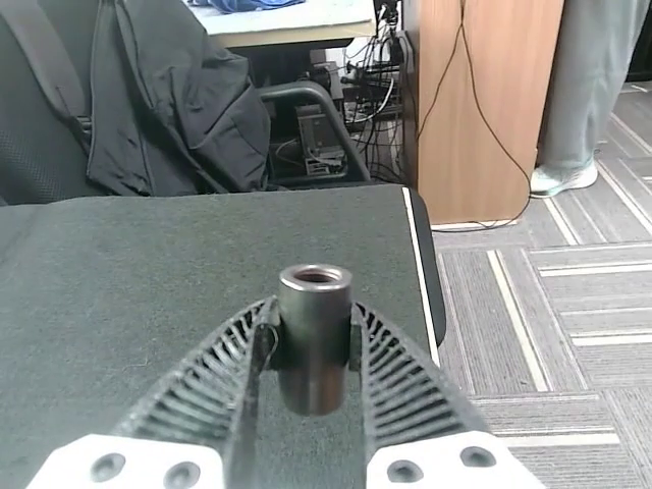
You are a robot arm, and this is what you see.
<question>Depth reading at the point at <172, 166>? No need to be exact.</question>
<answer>69 cm</answer>
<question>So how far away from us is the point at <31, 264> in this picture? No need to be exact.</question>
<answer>34 cm</answer>
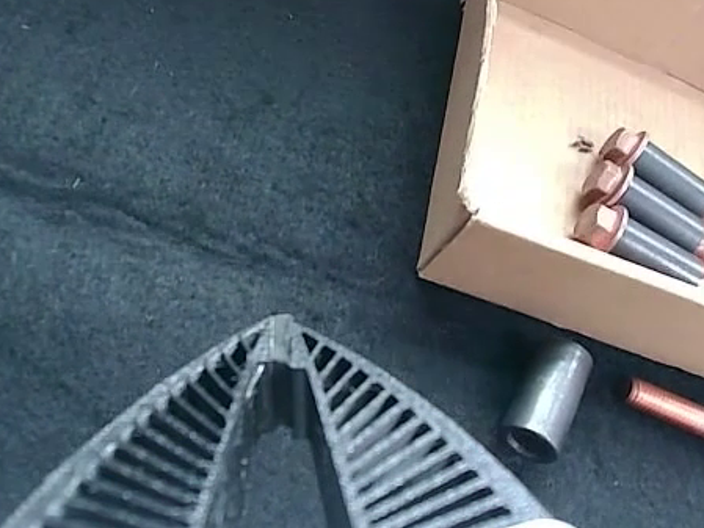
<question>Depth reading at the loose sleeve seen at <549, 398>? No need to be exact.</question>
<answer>21 cm</answer>
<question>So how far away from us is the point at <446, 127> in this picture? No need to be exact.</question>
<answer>25 cm</answer>
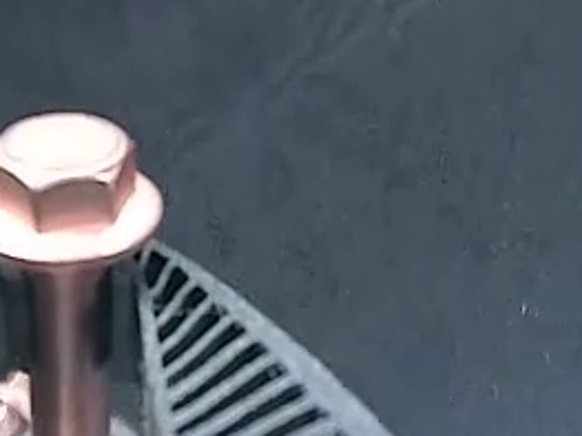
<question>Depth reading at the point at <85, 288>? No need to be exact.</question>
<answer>11 cm</answer>
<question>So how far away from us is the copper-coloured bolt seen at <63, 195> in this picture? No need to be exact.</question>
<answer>11 cm</answer>
